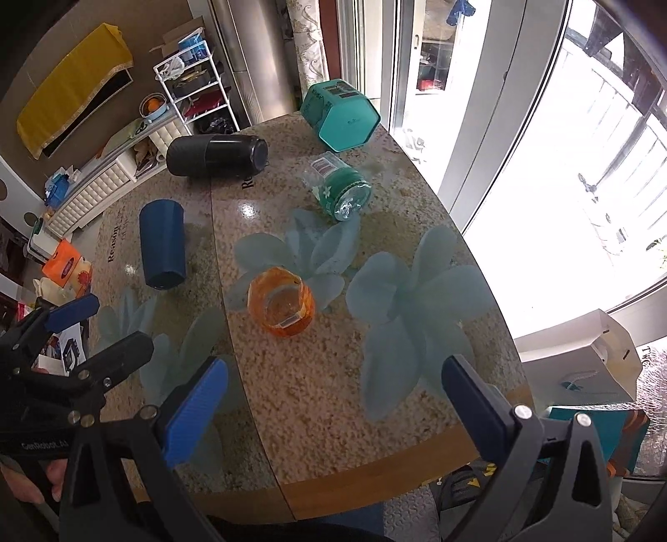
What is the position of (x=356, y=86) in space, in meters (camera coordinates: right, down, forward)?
(0.133, -1.286, 1.307)

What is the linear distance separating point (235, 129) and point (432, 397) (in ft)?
6.161

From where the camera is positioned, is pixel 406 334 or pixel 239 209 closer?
pixel 406 334

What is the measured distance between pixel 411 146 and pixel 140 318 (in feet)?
4.630

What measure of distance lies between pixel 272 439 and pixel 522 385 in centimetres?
31.8

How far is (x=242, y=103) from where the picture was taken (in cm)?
131.0

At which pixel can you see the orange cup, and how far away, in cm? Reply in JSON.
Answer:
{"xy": [280, 307], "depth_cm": 27.5}

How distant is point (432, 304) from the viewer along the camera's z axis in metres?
0.292

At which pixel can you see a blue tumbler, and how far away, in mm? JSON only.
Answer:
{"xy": [161, 249], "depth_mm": 285}

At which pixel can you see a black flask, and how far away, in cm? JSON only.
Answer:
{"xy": [217, 156], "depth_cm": 33.5}

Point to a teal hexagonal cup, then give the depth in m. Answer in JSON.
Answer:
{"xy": [340, 115], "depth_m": 0.320}

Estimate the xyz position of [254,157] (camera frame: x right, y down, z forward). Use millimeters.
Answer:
(-123, -191, 340)

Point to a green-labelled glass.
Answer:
(342,194)

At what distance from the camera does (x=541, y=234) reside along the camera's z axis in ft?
1.677

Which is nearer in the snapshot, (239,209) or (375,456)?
(375,456)

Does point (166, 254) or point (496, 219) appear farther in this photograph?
point (496, 219)

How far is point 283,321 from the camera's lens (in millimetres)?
261

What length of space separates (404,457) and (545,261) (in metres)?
0.633

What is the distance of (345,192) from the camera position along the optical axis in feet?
0.930

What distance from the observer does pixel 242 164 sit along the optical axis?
13.50 inches

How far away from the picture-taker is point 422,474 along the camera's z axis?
0.723 ft

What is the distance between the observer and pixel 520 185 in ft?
1.666
